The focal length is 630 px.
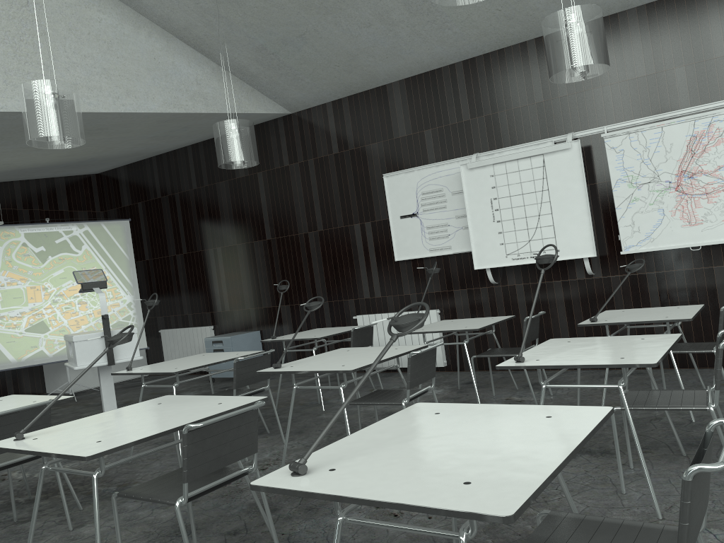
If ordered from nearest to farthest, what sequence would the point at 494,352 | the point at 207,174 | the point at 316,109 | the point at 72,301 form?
1. the point at 494,352
2. the point at 316,109
3. the point at 72,301
4. the point at 207,174

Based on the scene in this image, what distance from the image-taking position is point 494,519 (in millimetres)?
1229

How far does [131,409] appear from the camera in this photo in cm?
291

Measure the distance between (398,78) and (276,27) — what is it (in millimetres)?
1493

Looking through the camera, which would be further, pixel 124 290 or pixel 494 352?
pixel 124 290

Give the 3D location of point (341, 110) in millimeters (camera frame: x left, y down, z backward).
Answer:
(238, -1902, -7412)

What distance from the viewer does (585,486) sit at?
3077mm

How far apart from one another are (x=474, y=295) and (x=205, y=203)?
4.14 meters

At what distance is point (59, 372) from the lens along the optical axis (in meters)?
8.66

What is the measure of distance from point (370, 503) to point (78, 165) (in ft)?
27.9

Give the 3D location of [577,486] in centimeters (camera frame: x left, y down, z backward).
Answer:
(-106, 106, -309)

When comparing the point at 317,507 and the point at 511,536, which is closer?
the point at 511,536

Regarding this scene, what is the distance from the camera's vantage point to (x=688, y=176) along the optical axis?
534 centimetres

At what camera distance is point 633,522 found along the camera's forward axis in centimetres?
168

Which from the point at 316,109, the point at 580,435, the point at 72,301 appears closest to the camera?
the point at 580,435

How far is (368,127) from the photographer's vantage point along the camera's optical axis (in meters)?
7.22

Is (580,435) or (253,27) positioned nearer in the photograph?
(580,435)

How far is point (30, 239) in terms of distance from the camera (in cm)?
795

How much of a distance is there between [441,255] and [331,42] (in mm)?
2485

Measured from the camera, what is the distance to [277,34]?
20.6 ft

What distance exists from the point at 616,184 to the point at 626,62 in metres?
1.13

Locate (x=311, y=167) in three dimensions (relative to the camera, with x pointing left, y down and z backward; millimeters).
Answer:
(619, -1278, -7682)

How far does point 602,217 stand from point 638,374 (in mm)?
1461
